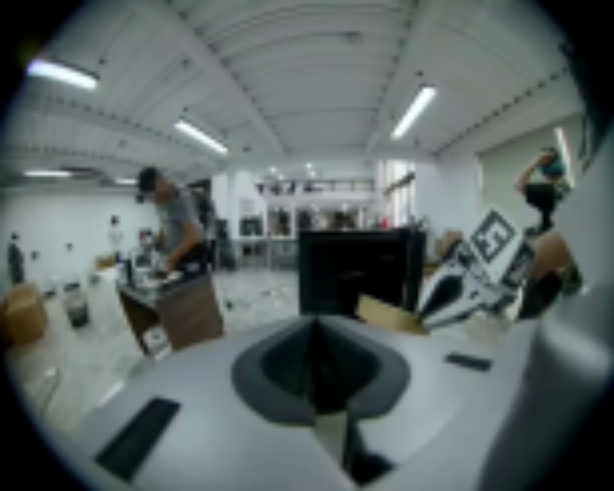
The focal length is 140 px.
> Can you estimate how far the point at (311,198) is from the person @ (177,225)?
13.0 ft
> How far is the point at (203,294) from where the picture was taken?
2.8 ft
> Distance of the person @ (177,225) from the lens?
3.0 ft
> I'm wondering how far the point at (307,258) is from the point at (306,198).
14.2 ft
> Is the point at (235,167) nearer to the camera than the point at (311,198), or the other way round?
The point at (235,167)
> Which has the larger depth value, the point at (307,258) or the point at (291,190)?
The point at (291,190)
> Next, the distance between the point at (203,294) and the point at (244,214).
11.6 ft
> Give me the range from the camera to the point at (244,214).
12.9 ft
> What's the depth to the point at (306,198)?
14.7 ft
